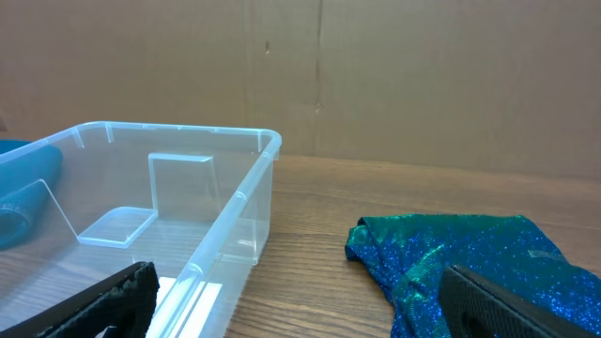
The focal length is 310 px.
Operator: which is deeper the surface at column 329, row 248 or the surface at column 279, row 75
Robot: The surface at column 279, row 75, by depth.
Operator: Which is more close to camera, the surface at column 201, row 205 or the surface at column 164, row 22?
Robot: The surface at column 201, row 205 is in front.
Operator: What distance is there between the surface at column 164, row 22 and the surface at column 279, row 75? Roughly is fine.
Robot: ~254mm
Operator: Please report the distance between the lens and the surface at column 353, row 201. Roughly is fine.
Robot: It's 488mm away.
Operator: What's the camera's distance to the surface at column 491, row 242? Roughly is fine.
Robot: Somewhere near 329mm.
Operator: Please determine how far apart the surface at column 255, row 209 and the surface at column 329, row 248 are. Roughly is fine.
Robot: I get 128mm.
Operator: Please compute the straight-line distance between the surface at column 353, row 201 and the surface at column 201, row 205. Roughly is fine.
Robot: I get 232mm.
